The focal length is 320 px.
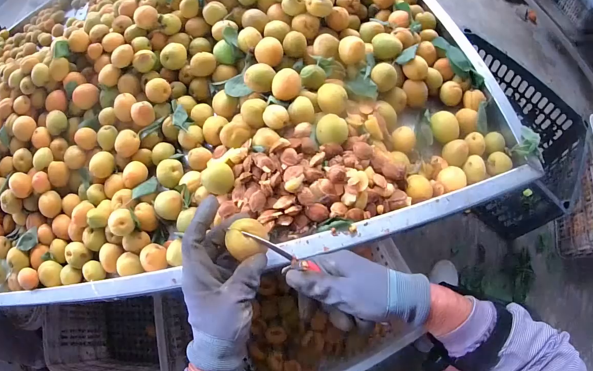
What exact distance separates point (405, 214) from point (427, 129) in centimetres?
14.3

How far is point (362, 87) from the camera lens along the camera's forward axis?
1.442ft

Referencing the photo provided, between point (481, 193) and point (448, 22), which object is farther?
point (448, 22)

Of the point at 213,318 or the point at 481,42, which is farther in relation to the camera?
the point at 481,42

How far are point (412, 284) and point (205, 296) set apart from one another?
0.615ft

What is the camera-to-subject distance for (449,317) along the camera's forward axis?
0.825 feet

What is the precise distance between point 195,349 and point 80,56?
2.015ft

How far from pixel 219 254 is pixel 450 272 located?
0.688 meters

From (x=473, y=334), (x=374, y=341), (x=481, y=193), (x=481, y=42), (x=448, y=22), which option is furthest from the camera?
(x=481, y=42)

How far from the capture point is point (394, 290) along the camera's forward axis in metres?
0.260

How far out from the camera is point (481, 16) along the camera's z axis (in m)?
1.276

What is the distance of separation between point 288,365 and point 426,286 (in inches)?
17.73

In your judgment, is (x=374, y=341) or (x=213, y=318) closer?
(x=213, y=318)

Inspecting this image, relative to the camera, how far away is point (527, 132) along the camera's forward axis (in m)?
0.394

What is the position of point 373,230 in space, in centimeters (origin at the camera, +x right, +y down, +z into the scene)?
(9.1, 5.3, 36.2)

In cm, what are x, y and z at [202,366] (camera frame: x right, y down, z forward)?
(-8.5, 17.0, 25.1)

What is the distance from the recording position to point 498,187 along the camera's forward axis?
1.210 feet

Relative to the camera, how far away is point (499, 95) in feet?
1.363

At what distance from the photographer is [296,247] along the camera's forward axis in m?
0.362

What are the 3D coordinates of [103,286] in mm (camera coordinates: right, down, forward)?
(-267, 144, 364)

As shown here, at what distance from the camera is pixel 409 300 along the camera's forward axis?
0.838 ft

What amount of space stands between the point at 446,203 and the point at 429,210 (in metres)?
0.026

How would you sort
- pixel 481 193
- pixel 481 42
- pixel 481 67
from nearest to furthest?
pixel 481 193 < pixel 481 67 < pixel 481 42
